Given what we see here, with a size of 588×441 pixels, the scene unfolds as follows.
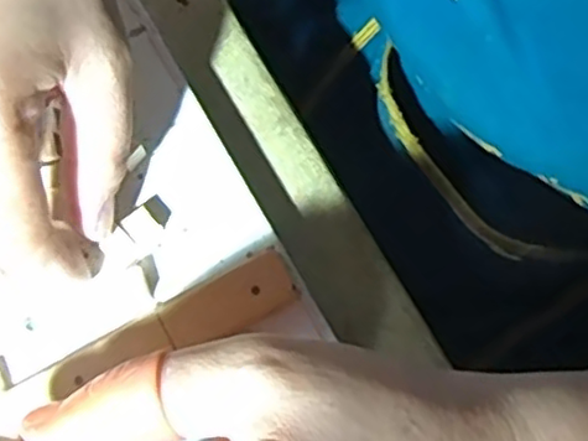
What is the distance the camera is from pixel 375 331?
0.27 meters

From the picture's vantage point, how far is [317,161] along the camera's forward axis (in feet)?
0.97

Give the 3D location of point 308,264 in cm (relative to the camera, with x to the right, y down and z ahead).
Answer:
(0.6, 1.6, 28.0)

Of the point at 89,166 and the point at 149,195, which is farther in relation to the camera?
the point at 149,195

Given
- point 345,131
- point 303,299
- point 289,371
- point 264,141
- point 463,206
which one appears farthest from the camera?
point 345,131

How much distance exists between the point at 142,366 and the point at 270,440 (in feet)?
0.12

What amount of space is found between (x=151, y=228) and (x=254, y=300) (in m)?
0.05

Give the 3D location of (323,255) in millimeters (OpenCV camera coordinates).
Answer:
(11, 13, 281)

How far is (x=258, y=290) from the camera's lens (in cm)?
25.4

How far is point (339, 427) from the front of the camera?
0.18 metres

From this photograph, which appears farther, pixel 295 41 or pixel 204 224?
pixel 295 41

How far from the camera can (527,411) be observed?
0.661 ft

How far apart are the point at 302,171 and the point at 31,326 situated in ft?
0.38

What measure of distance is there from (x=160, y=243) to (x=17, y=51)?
0.315ft

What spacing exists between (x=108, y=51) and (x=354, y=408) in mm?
124

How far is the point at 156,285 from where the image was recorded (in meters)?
0.26

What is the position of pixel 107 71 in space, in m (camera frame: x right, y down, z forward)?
(-0.056, -0.045, 0.220)

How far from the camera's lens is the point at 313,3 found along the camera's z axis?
0.42 metres

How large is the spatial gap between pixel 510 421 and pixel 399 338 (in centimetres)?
7.5

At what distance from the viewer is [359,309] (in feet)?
0.90

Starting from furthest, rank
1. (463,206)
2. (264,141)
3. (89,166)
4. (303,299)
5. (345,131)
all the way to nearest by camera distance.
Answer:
(345,131), (463,206), (264,141), (303,299), (89,166)

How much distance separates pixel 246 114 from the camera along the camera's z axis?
303 mm

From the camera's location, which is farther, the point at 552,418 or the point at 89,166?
the point at 89,166
